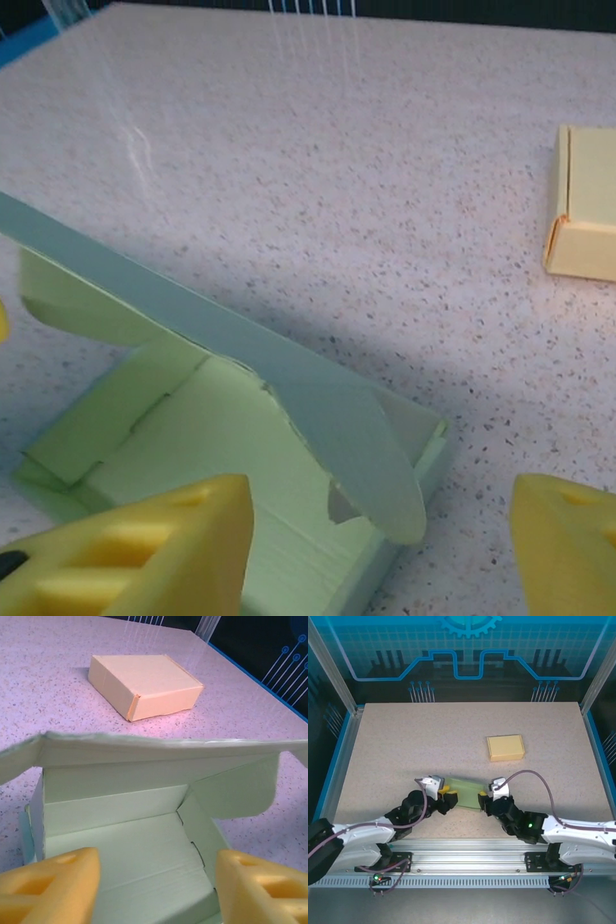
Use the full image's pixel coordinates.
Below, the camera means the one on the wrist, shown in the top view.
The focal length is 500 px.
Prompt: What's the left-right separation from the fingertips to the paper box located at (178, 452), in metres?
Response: left: 0.098 metres

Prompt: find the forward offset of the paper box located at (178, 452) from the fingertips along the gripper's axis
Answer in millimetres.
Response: approx. 123 millimetres

